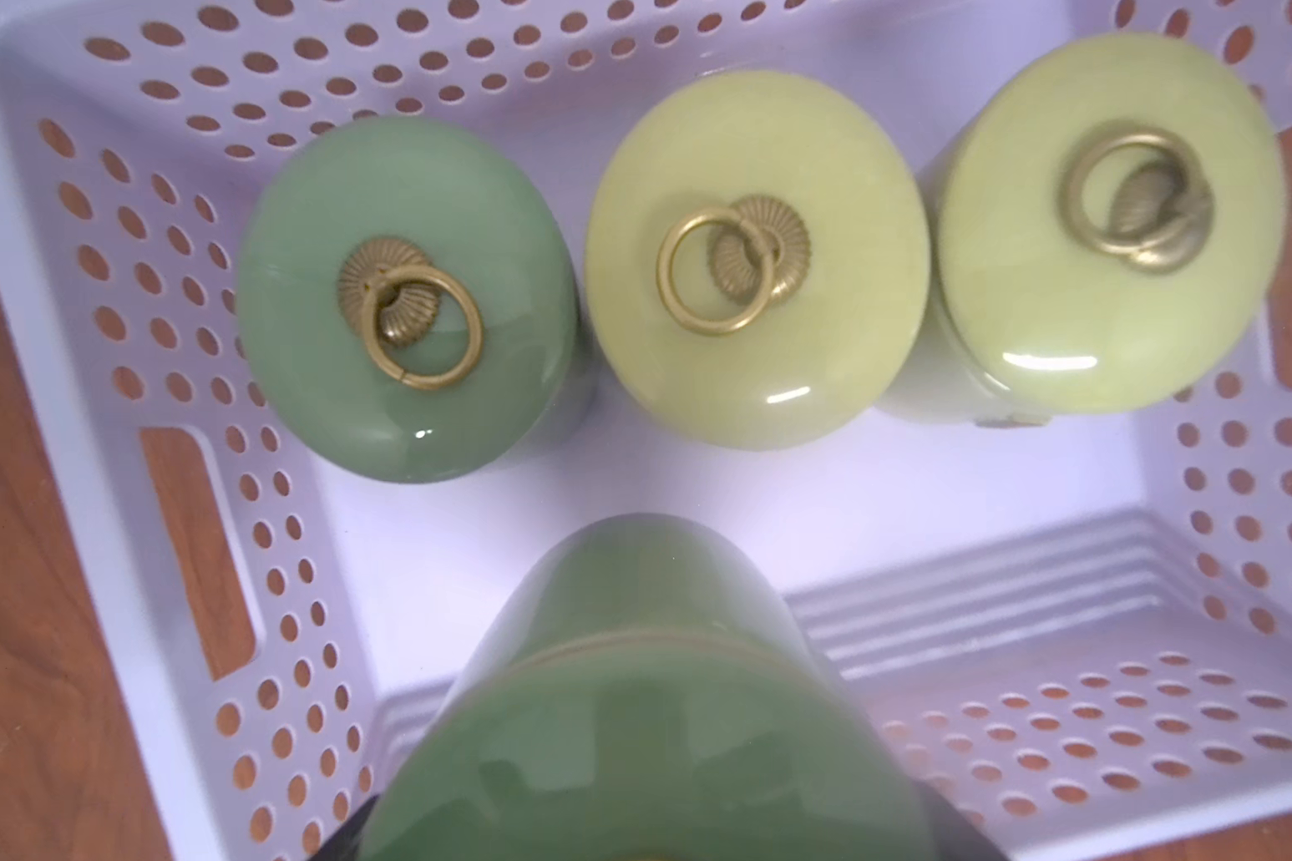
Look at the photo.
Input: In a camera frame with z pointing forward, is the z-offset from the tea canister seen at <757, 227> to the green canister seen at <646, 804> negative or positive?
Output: negative
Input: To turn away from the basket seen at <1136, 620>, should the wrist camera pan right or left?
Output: left
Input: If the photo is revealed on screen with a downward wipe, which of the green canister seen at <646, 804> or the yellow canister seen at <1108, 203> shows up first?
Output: the yellow canister
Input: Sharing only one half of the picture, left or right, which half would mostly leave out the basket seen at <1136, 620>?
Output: left
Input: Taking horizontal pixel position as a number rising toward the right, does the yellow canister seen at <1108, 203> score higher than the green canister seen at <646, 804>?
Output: yes
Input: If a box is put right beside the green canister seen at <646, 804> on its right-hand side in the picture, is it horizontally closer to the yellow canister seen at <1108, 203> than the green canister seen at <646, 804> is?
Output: yes
